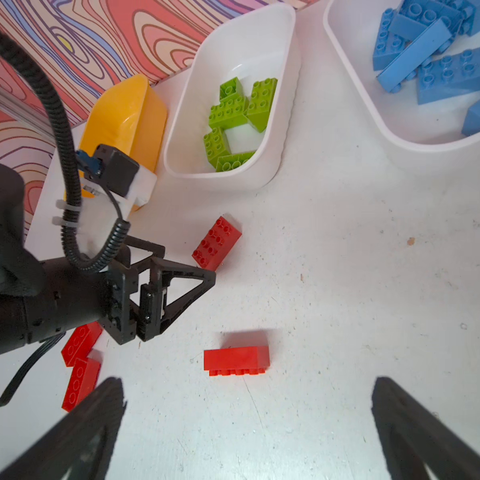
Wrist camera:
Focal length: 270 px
quick check: the lime green lego at x=263, y=91 left or right of the tool tip Right.
Sideways move to line up with the blue brick at x=469, y=72, please. Right: 21.3 cm.
Give the straight-line distance between the red lego at x=242, y=361 and the tool tip. ~18.4 cm.
how far away is the blue brick at x=469, y=72 from the camera in this shot ~25.1 cm.
Quick check: fingertips to the lime green lego at x=263, y=91, along the approach axis, how far? ~32.2 cm.
